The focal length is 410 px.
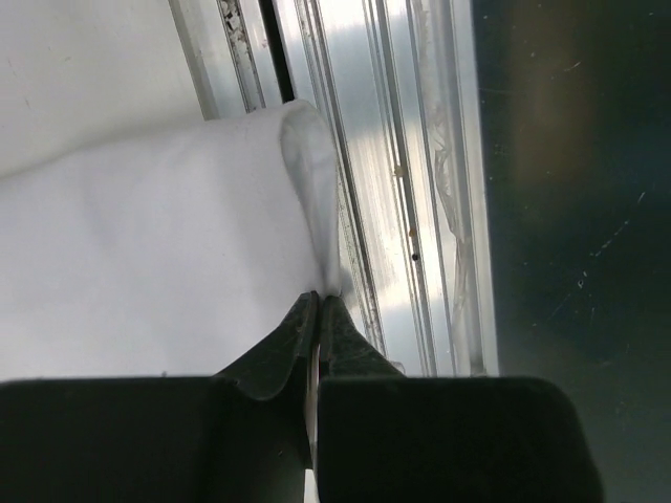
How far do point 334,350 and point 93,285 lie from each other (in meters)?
0.159

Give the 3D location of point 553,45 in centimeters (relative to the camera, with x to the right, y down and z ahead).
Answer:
(10.2, -10.1, 19.3)

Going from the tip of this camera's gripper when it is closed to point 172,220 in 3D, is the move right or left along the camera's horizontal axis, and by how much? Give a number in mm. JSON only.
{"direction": "left", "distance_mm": 65}

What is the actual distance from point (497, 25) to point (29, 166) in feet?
0.744

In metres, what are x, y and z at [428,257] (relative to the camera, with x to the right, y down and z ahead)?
(0.050, 0.000, 0.227)

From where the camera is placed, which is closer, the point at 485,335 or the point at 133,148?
the point at 133,148

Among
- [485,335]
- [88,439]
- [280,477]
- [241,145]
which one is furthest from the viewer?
[485,335]

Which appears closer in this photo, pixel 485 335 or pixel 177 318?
pixel 177 318

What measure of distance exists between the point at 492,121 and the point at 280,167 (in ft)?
0.379

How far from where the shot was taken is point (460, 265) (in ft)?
0.757

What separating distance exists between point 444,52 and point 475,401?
0.195 meters

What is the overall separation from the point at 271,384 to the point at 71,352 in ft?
0.634

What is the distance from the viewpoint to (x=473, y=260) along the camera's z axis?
0.756 ft

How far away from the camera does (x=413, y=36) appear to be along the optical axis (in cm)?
18.7

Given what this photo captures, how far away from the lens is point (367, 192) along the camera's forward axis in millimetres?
211

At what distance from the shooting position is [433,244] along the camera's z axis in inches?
8.84

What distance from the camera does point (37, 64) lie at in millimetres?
176

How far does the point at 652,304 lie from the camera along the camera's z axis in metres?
0.251

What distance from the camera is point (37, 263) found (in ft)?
0.633

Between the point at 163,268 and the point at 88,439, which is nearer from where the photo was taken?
the point at 88,439

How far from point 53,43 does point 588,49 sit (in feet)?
0.798

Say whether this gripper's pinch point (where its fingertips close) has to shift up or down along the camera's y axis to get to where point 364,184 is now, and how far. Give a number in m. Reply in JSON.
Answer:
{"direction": "up", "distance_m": 0.053}

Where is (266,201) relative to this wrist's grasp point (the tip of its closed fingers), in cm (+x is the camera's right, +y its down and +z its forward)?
(-2.3, -3.8, 1.3)

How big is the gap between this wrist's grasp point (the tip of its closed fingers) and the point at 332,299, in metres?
0.016

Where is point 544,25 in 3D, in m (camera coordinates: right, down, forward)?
(0.096, -0.108, 0.190)

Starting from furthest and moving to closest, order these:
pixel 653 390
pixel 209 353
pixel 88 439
pixel 653 390 → pixel 209 353 → pixel 88 439

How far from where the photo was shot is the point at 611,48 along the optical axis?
0.643 feet
